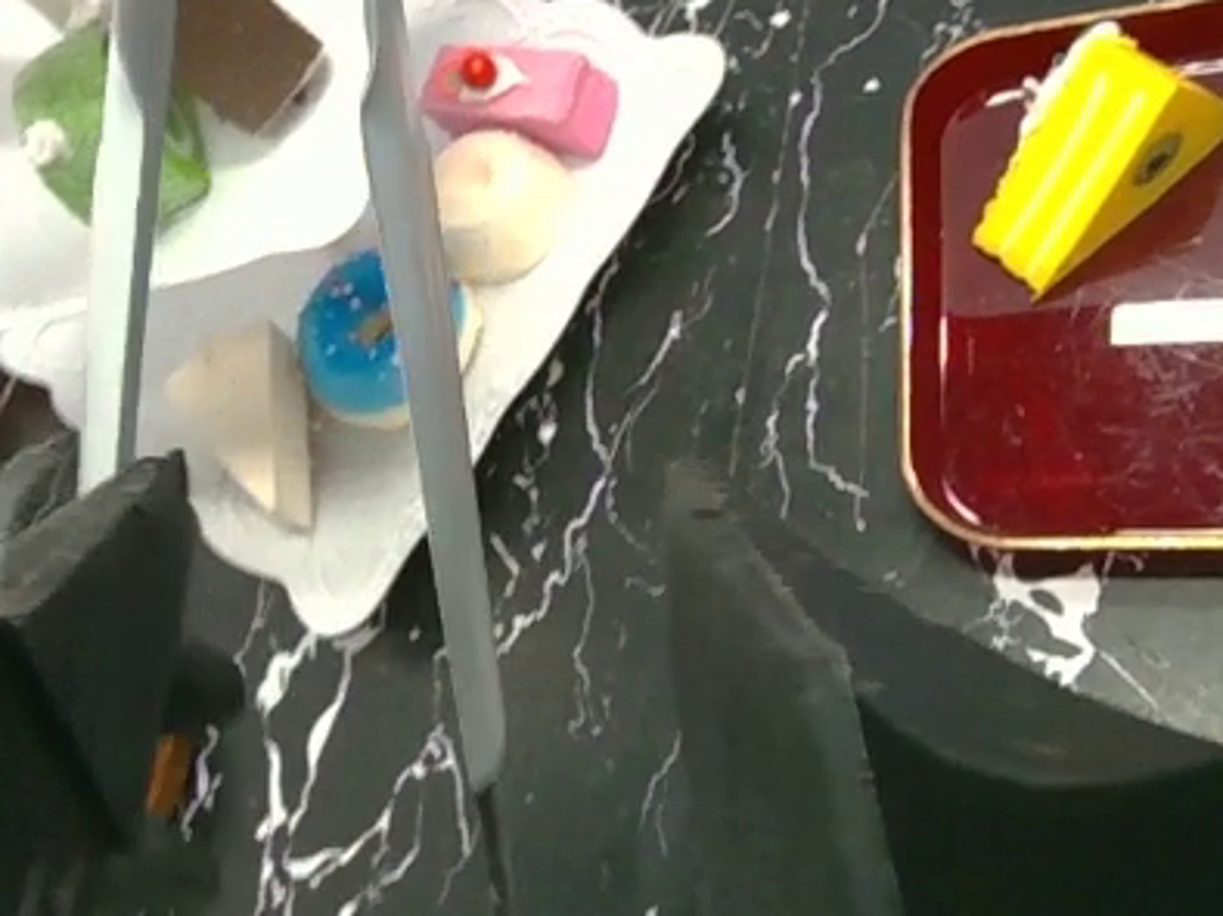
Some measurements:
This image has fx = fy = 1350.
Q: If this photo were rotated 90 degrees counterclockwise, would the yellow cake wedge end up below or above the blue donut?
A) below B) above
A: B
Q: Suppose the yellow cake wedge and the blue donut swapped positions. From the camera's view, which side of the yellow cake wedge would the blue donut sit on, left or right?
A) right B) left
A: A
